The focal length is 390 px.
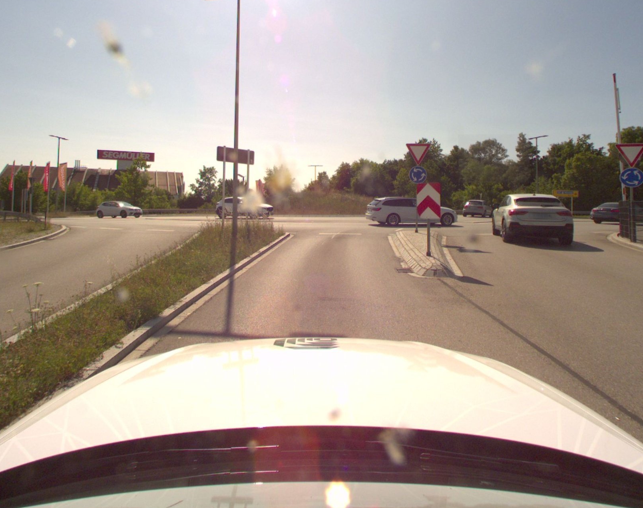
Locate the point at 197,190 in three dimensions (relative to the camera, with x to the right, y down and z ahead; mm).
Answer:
(-23818, -11885, 71512)

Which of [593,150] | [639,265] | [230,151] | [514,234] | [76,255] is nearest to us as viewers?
[639,265]

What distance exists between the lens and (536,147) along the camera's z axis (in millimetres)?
66886

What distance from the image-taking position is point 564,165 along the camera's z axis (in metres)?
62.4

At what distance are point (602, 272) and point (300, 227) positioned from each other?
40.3ft

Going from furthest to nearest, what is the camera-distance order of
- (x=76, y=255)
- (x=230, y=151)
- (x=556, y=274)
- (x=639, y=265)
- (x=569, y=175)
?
(x=569, y=175) → (x=230, y=151) → (x=76, y=255) → (x=639, y=265) → (x=556, y=274)

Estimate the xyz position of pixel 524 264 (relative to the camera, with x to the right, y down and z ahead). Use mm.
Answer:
(4277, 163, 8644)

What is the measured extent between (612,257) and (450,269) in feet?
15.2

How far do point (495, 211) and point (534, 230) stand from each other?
10.6 ft

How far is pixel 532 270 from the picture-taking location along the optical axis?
792 cm

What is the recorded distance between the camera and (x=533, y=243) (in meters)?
12.3

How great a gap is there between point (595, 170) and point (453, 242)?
165 feet

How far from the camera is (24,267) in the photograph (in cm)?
796

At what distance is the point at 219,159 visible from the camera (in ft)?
42.2

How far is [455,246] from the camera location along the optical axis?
448 inches

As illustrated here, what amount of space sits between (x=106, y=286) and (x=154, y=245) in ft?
19.1

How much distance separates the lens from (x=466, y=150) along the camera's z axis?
247 feet

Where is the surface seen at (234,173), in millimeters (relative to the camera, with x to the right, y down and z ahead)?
(-2807, -2525, 11964)

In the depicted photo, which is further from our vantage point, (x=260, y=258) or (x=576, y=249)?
(x=576, y=249)

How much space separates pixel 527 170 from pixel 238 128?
71082 mm

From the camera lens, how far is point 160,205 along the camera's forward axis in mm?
61182

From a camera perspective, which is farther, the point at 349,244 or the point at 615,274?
the point at 349,244

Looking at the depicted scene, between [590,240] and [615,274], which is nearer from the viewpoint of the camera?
[615,274]
